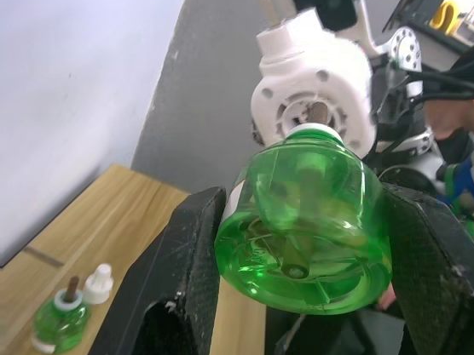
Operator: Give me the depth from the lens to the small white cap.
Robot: About 32.9 centimetres.
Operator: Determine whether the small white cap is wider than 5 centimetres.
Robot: no
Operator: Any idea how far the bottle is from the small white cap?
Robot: Roughly 32.8 centimetres.
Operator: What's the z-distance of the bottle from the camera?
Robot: Somewhere near 7.3 centimetres.
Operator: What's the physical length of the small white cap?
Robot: Around 4.4 centimetres, longest side.
